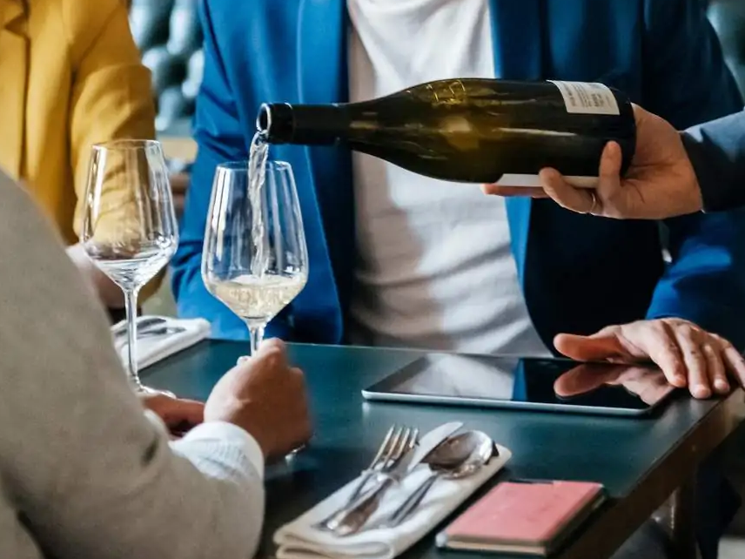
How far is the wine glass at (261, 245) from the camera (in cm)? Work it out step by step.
Edges: (265, 160), (264, 338)
Real size ≈ 13.6 cm
Size in the image = √((265 − 264)² + (338 − 160)²) = 178 px
Focal length ≈ 2010 px
Depth = focal length × real size ÷ size in the image = 2010 × 13.6 ÷ 178 = 153.6 cm
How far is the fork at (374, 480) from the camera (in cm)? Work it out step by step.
Edges: (414, 429), (335, 533)
Real size ≈ 8.5 cm
Size in the image = √((414 − 335)² + (533 − 429)²) = 131 px
Depth = focal length × real size ÷ size in the image = 2010 × 8.5 ÷ 131 = 130.4 cm
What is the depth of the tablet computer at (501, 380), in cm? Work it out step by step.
Edges: (387, 374), (677, 394)
Real size ≈ 22.5 cm
Size in the image = √((677 − 387)² + (394 − 374)²) = 291 px
Depth = focal length × real size ÷ size in the image = 2010 × 22.5 ÷ 291 = 155.4 cm
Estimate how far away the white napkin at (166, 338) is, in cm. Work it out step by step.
Edges: (115, 350), (210, 325)
Real size ≈ 8.5 cm
Size in the image = √((210 − 115)² + (350 − 325)²) = 98 px
Depth = focal length × real size ÷ size in the image = 2010 × 8.5 ÷ 98 = 174.3 cm
